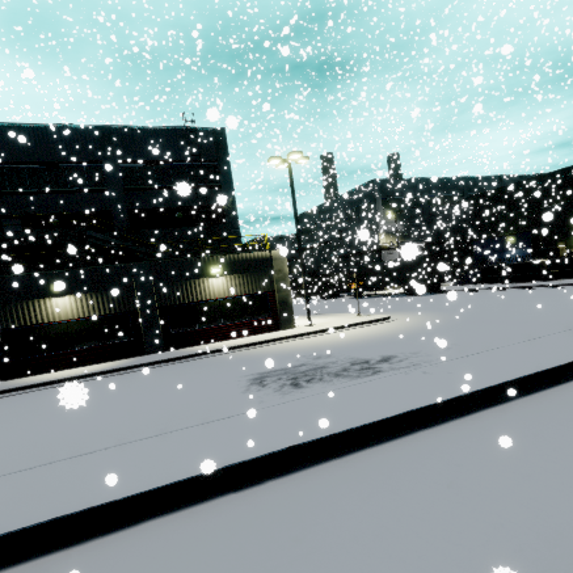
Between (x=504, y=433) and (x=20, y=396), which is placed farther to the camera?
(x=20, y=396)

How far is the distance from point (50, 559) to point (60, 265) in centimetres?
2654

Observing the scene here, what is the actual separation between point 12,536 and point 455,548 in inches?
222

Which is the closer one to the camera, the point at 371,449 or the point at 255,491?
the point at 255,491

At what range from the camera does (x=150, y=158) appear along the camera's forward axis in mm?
31257

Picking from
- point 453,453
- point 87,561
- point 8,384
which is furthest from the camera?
point 8,384

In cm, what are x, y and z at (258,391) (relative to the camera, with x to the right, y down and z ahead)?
(-82, 315, 1211)

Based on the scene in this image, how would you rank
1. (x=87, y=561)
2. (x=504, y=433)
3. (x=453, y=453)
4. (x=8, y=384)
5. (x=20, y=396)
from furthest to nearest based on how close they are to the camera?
(x=8, y=384), (x=20, y=396), (x=504, y=433), (x=453, y=453), (x=87, y=561)

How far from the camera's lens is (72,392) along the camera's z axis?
8.06 feet

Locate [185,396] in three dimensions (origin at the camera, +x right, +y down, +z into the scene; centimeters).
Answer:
(-314, 346, 1270)

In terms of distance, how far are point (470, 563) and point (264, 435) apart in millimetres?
4177

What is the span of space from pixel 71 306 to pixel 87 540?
17.9 metres

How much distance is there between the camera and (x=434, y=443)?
7292 mm

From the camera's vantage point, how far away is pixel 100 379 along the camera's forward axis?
56.8 ft

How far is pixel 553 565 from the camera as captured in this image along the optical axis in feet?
13.0

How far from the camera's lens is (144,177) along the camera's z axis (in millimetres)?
31133

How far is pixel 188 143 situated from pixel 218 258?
1222 centimetres

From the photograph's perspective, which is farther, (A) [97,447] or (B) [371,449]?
(A) [97,447]

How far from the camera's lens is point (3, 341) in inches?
797

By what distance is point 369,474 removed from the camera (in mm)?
6464

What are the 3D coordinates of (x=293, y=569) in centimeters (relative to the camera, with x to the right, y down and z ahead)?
(7, 322, 439)

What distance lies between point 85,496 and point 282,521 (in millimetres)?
3020

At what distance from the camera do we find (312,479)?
655cm
